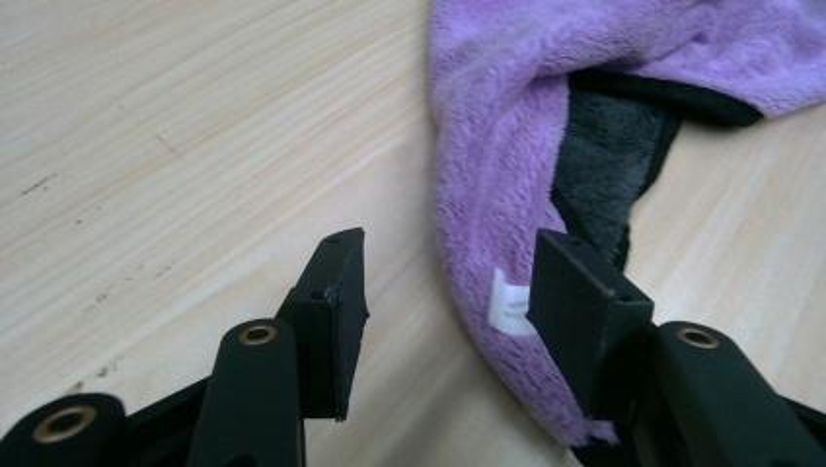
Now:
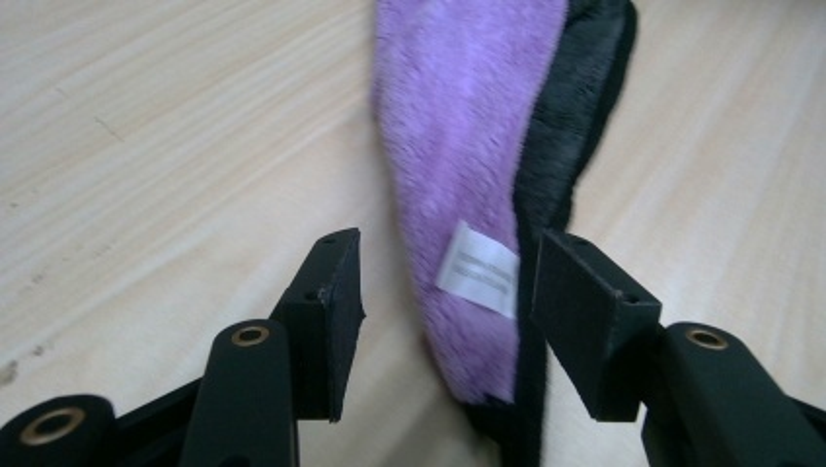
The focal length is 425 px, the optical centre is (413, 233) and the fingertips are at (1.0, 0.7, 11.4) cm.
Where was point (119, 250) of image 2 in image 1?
[180, 270]
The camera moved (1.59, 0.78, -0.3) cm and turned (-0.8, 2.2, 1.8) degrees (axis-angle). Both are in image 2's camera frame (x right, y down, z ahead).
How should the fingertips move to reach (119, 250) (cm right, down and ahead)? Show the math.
Match in image 1: (180, 270)
Lens distortion: small
Corrected for the turn = (180, 270) rotated by (0.8, -2.2, -1.8) degrees = (160, 272)
Parallax in x = 160 - 119 = 41 px
Pixels from centre = 160 - 413 = -253 px
Depth = (focal length × move right - pixels from centre × move ahead) / parallax = (425 × 1.59 - (-253) × (-0.3)) / 41 = (675.75 - 75.9) / 41 = 599.85 / 41 = 14.6 cm
Right of the camera = (x - centre x) × depth / focal length = (119 - 413) × 14.6 / 425 = -10.1 cm
Down from the camera = (y - centre y) × depth / focal length = (250 - 233) × 14.6 / 425 = 0.6 cm
Offset = (right, down, depth) - fingertips = (-10.1, 0.6, 14.6) - (1.0, 0.7, 11.4) = (-11.1, -0.1, 3.2) cm
If I closed now, would that point be between the fingertips? no
